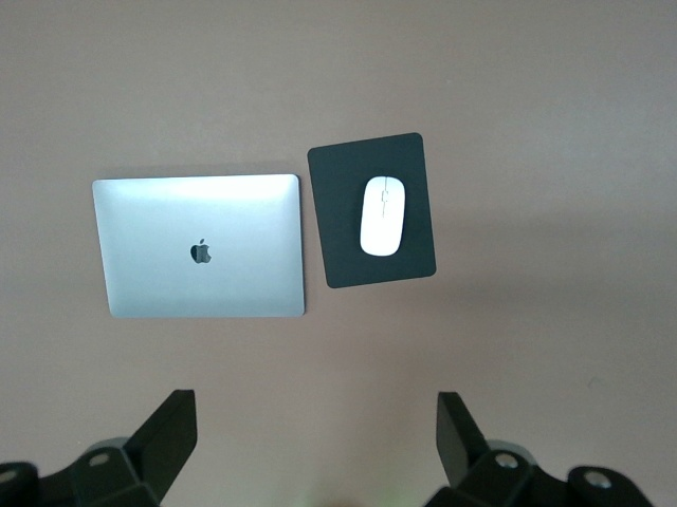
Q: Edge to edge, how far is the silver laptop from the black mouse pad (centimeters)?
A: 1.7
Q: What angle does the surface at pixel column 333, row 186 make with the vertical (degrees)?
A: 90
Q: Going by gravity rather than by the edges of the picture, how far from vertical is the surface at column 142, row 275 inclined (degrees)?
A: 88
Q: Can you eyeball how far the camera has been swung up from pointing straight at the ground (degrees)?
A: 11
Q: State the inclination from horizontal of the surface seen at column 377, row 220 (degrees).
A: 2
